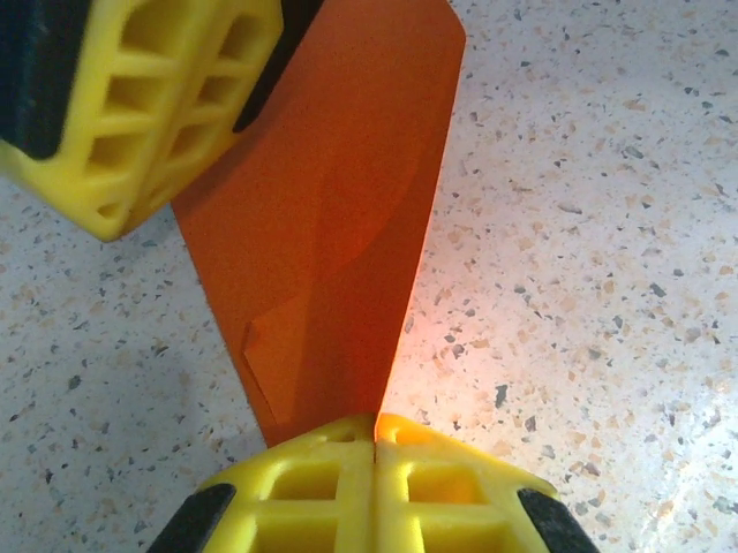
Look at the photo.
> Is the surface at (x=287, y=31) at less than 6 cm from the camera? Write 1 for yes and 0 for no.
0
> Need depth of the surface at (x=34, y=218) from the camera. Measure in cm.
Roughly 13.9 cm from the viewpoint.
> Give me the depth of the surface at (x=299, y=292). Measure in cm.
Close to 10.8 cm.
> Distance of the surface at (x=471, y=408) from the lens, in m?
Estimated at 0.107 m.
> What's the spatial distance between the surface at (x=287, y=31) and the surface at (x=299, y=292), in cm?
It comes to 5.5 cm.
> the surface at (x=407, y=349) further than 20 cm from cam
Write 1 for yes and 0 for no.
0
